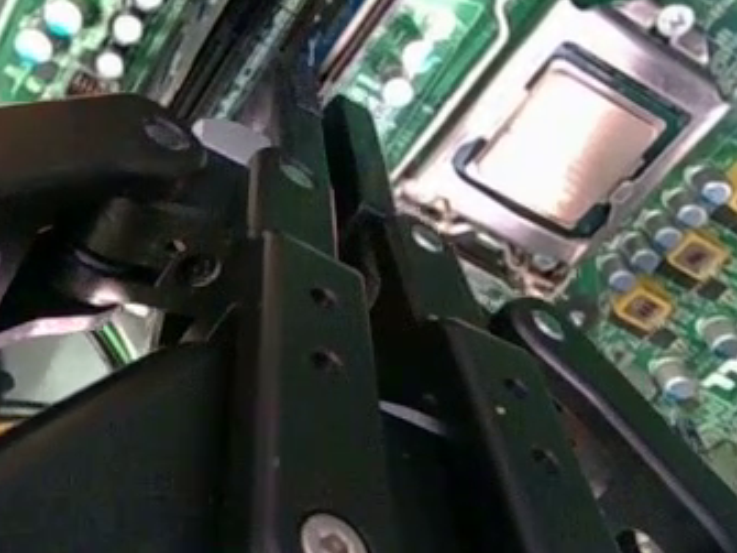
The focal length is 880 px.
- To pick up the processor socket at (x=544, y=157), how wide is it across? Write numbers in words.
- six centimetres
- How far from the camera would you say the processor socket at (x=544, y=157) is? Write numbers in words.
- nineteen centimetres
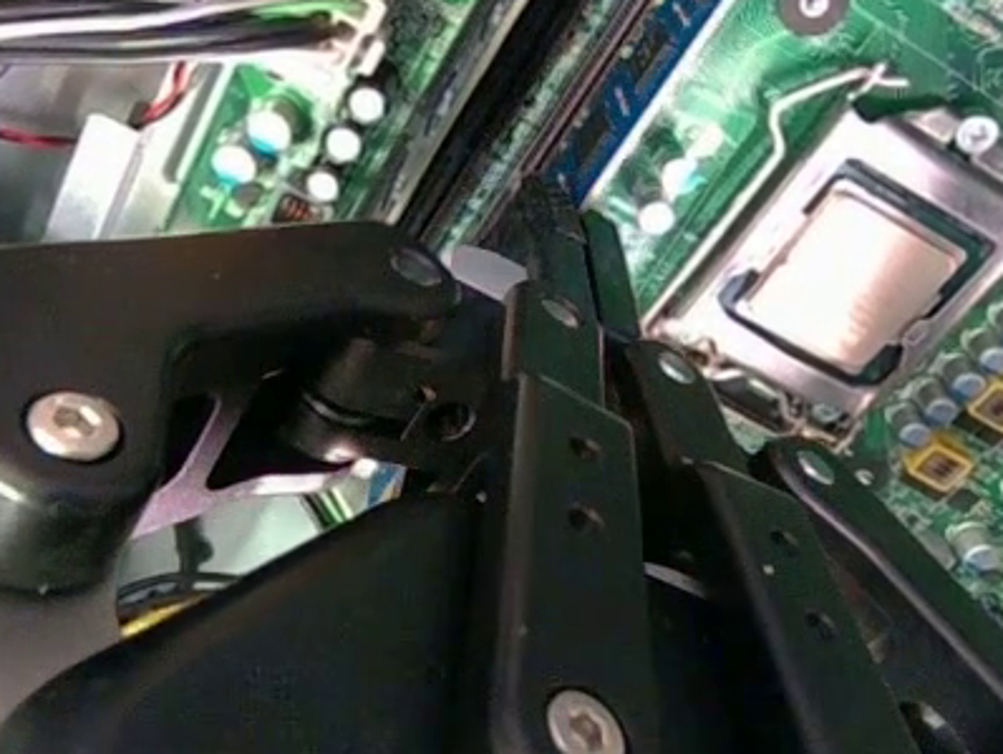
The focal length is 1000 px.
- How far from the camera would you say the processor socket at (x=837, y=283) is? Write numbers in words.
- nineteen centimetres
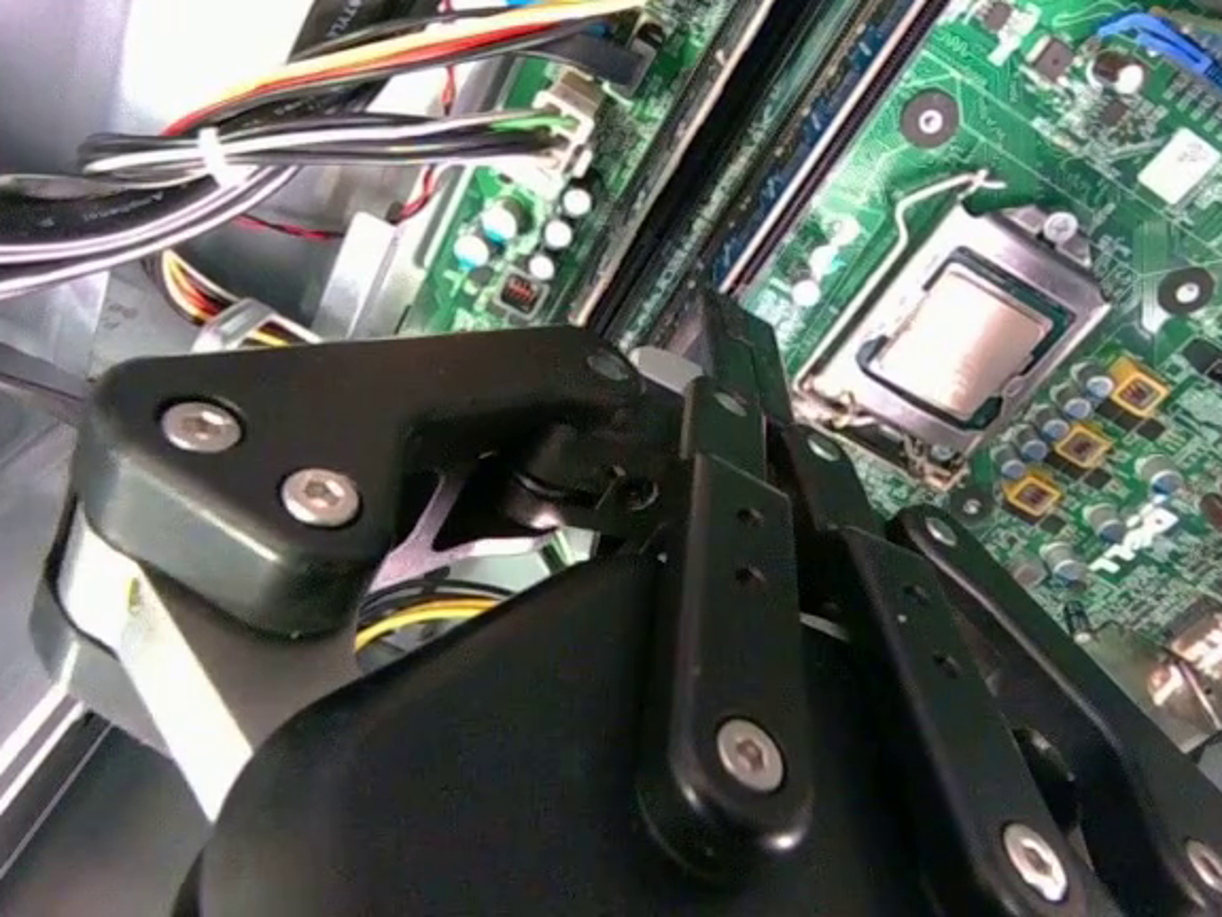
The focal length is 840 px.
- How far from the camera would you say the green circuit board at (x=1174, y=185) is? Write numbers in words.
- eighteen centimetres
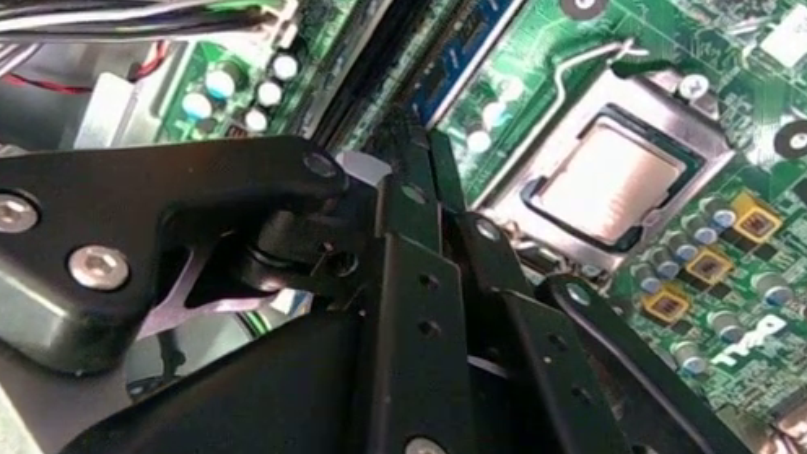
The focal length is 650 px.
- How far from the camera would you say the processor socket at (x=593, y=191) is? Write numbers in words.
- eighteen centimetres
